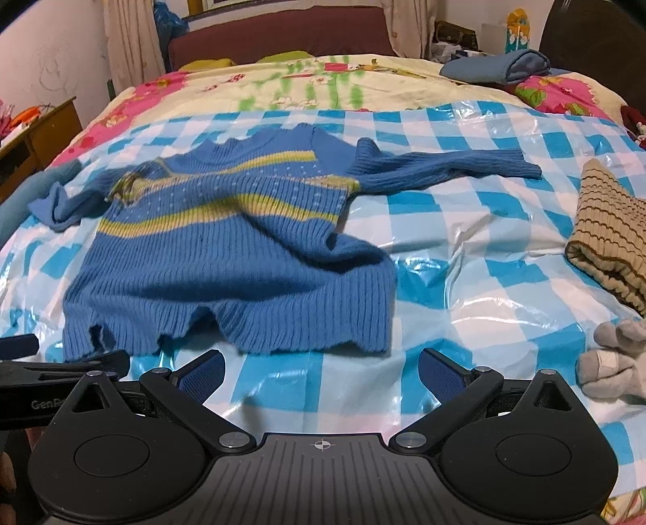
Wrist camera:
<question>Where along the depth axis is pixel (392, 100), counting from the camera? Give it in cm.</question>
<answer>55.0</answer>
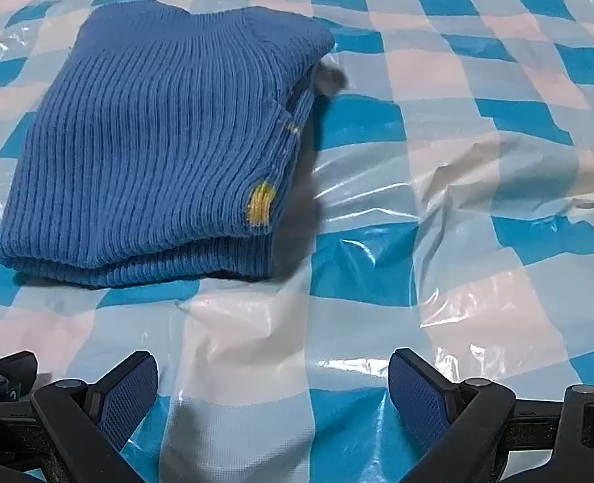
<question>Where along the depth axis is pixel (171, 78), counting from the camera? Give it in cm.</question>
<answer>26.0</answer>
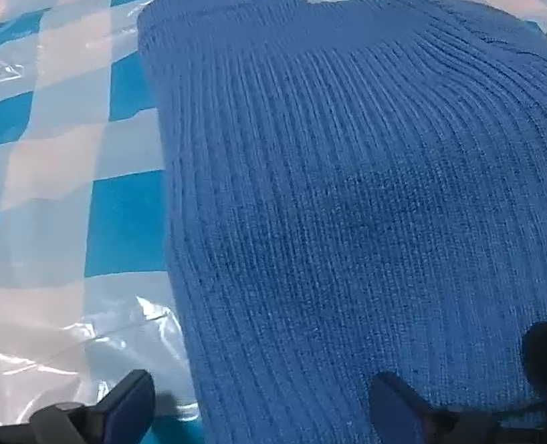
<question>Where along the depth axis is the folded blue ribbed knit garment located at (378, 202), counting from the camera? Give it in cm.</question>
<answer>15.7</answer>
